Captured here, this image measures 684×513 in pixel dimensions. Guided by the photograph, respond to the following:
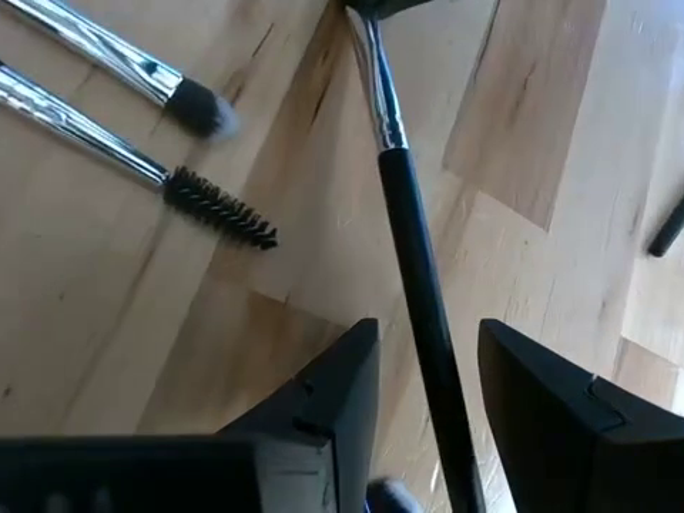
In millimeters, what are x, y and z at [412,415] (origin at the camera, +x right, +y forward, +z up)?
(18, 115, -40)

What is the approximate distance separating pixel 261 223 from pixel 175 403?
0.04 metres

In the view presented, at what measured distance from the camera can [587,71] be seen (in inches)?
6.00

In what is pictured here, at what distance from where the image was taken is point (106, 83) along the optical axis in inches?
3.69

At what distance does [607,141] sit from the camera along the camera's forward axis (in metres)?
0.15

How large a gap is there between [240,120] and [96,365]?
56 millimetres

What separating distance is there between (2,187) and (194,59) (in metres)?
0.04

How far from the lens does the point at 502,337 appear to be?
0.298 ft

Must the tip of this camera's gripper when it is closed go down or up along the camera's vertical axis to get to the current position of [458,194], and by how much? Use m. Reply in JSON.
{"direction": "up", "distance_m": 0.036}

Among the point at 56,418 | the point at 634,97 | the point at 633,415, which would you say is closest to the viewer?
the point at 633,415

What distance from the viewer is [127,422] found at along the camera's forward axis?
91mm

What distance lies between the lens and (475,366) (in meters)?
0.12

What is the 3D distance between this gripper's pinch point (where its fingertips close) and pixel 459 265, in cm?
2.5

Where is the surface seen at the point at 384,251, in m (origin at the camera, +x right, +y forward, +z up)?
(0.011, 0.115, 0.001)

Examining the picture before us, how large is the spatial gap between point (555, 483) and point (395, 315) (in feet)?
0.18

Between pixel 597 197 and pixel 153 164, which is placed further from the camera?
pixel 597 197

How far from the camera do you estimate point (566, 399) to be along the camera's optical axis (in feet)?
0.21

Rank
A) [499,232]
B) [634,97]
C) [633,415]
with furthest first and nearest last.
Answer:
[634,97], [499,232], [633,415]

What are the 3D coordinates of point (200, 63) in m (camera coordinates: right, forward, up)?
(-0.029, 0.101, 0.041)

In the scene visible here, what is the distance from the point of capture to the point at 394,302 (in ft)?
0.38

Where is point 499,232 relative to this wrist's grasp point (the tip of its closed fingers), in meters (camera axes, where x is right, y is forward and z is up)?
(0.023, 0.023, 0.026)

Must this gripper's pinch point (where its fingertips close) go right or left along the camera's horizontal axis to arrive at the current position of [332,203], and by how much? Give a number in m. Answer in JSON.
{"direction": "left", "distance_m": 0.024}

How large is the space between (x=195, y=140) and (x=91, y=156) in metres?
0.02

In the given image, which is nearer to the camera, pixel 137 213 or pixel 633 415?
pixel 633 415

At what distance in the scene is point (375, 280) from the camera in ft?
0.37

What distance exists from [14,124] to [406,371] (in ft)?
0.31

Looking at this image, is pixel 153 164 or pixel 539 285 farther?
pixel 539 285
